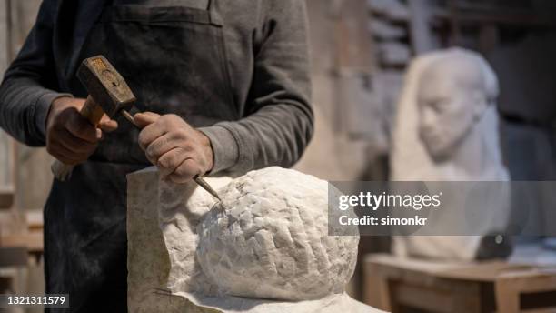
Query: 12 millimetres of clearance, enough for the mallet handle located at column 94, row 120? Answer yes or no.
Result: no
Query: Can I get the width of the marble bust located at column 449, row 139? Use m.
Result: Something like 0.302 metres.
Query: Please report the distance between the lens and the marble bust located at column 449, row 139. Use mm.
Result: It's roughly 2715 millimetres from the lens.
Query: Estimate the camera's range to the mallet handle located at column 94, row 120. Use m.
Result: I'd estimate 1.218 metres.
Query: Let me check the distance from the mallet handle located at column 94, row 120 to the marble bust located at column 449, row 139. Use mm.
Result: Around 1659 millimetres, point to point.
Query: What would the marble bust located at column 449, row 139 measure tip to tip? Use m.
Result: Maybe 0.594 metres.
